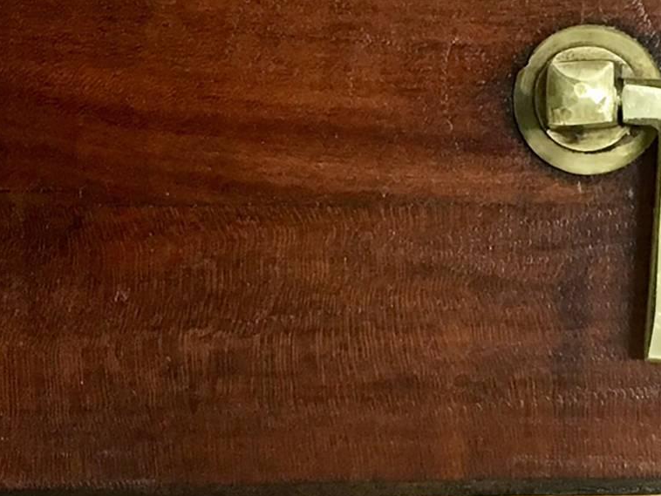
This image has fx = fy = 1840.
Input: How broad is the brass ring backplate? No need to be exact. Use a full sentence.
Output: A grasp on the brass ring backplate requires a jaw opening of about 25 mm.
